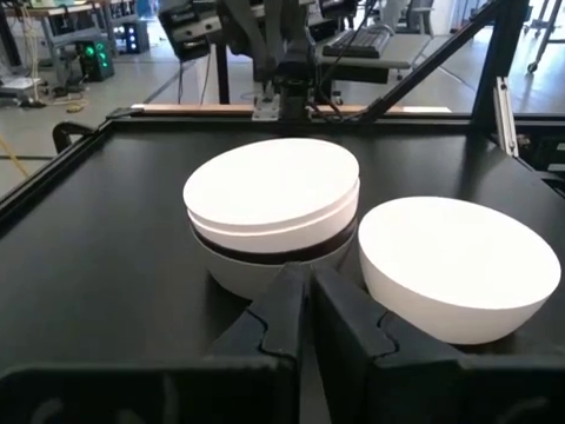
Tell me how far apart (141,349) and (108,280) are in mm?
103

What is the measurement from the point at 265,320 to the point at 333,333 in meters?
0.016

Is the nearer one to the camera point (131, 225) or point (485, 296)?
point (485, 296)

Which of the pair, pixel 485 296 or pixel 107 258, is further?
pixel 107 258

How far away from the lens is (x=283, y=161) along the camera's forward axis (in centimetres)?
36.0

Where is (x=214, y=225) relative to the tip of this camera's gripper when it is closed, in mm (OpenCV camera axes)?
(-60, -10, 184)

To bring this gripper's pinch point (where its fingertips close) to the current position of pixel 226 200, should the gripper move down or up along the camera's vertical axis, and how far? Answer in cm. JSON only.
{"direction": "up", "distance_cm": 2.9}

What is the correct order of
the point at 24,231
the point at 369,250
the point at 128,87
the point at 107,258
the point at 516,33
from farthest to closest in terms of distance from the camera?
the point at 128,87
the point at 516,33
the point at 24,231
the point at 107,258
the point at 369,250

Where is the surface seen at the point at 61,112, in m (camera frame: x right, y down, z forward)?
(-2.382, -1.073, 4.017)

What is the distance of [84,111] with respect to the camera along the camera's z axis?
4.011 meters

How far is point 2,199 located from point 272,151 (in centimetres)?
38.0

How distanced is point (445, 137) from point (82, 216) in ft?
2.054

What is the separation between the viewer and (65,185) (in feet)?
1.837

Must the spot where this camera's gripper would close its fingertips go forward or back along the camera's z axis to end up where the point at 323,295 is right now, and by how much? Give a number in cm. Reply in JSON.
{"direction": "back", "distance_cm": 2.5}

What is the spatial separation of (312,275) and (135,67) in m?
6.131

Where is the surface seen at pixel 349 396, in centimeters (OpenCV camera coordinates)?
(1.2, 3.4, 7.0)

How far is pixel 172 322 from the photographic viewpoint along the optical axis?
0.335m

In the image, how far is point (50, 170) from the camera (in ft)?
1.877

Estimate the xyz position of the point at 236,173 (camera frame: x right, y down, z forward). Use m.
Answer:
(-0.043, -0.035, 0.348)

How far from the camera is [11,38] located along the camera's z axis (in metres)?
4.596

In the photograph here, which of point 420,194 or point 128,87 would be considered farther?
point 128,87

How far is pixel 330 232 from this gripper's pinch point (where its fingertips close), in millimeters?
193

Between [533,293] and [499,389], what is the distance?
28.0 cm

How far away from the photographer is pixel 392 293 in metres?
0.286

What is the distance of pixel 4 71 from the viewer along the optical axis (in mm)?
4712

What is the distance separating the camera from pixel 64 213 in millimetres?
491

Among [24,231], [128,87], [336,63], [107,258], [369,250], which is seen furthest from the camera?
[128,87]
